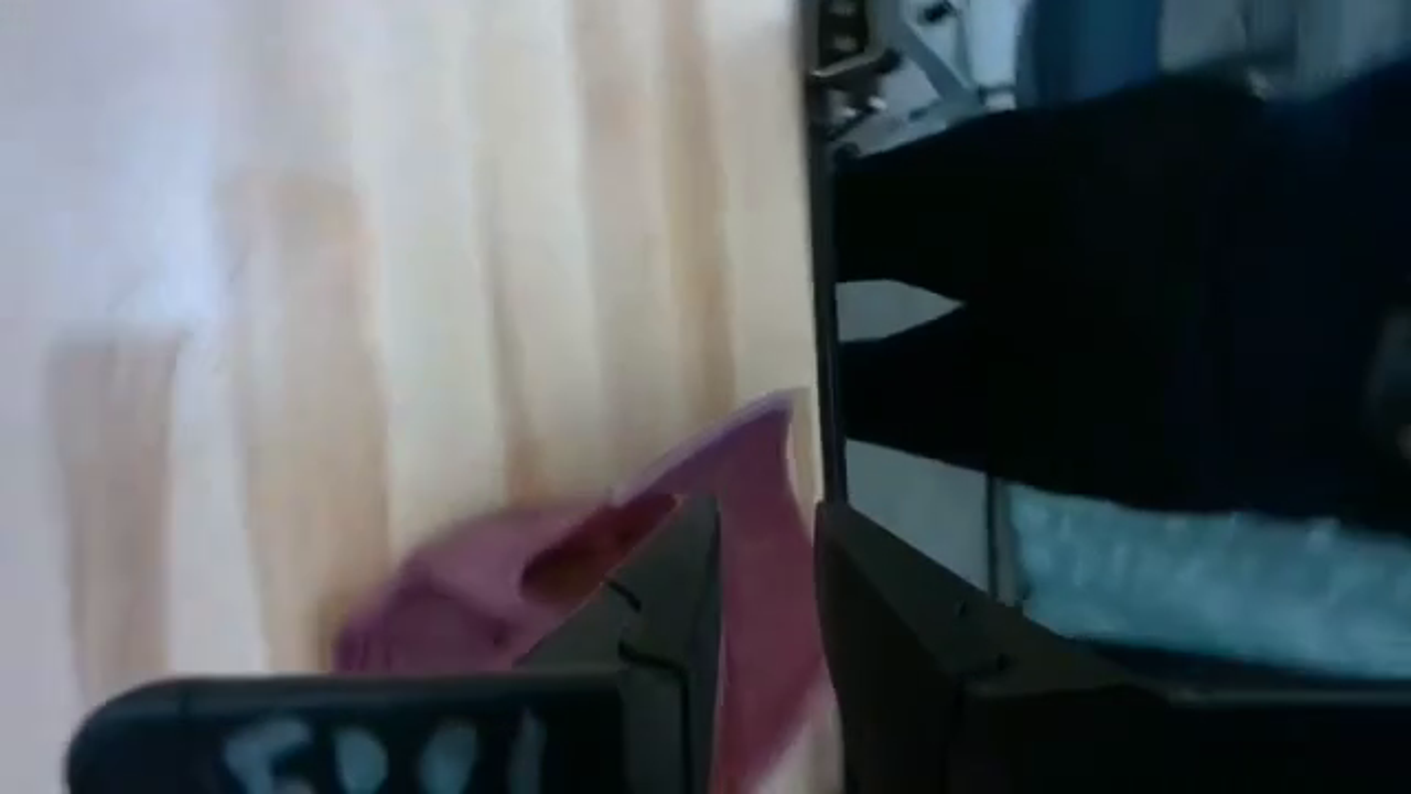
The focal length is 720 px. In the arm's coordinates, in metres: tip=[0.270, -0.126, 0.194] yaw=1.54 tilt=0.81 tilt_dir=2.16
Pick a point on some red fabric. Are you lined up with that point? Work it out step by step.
Red fabric: pixel (477, 631)
Going straight down, the gripper lands at: (400, 493)
Gap right in the image ~ 0.017 m
Gap up in the image ~ -0.045 m
Image right, in the arm's axes = (cos(yaw), sin(yaw)) = (cos(1.54), sin(1.54)) = (0.031, 1.000)
Image up, in the arm's axes = (-sin(yaw), cos(yaw)) = (-1.000, 0.031)
Move = gap right * image right + gap up * image up = 0.017 * (0.031, 1.000) + (-0.045) * (-1.000, 0.031) = (0.046, 0.016) m
Target = tip + move = (0.270, -0.126) + (0.046, 0.016) = (0.316, -0.110) m
Distance to move = sqrt(0.046**2 + 0.016**2) = 0.049 m
Lined up (within 0.02 m)? 0.049 >= 0.02, so no
